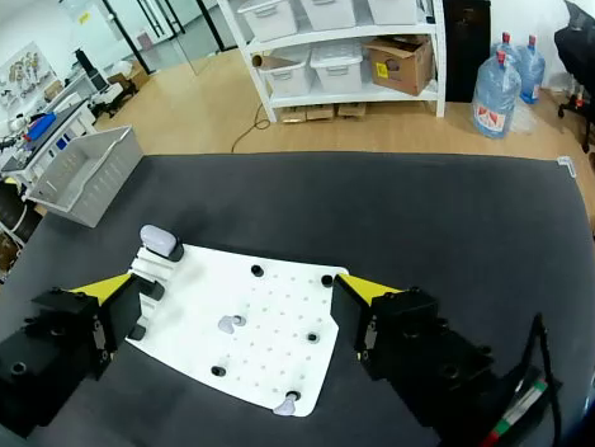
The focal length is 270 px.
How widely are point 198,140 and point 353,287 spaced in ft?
6.66

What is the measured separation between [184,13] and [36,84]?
8.374 ft

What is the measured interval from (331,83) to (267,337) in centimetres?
152.0

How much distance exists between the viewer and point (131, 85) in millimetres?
2965

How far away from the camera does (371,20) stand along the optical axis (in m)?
1.08

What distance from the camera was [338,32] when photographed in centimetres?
111.7

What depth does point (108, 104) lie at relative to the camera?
9.115 feet

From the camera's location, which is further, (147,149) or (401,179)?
(147,149)

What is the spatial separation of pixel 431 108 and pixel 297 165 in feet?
5.01

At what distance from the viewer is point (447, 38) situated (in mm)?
1107

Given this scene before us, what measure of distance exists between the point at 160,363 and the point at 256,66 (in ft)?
5.06

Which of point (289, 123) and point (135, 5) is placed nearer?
point (289, 123)

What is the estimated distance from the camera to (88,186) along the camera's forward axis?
0.39 metres

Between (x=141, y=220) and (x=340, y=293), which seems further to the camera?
(x=141, y=220)

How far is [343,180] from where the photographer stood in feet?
1.16

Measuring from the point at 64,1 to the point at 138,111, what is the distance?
112.95 inches

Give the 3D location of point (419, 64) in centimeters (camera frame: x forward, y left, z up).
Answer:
(117.7, -71.9, 81.9)

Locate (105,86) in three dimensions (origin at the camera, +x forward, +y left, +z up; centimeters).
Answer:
(277.4, 272.2, 193.7)

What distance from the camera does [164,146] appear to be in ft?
6.38

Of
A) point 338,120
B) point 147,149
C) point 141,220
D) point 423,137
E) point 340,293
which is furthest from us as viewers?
point 147,149

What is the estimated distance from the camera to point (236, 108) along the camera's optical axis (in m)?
1.99

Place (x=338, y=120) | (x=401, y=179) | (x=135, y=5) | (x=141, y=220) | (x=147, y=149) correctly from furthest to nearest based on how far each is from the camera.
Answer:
(x=135, y=5) > (x=147, y=149) > (x=338, y=120) > (x=141, y=220) > (x=401, y=179)

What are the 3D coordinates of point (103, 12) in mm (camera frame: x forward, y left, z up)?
(2308, 2844, 3210)
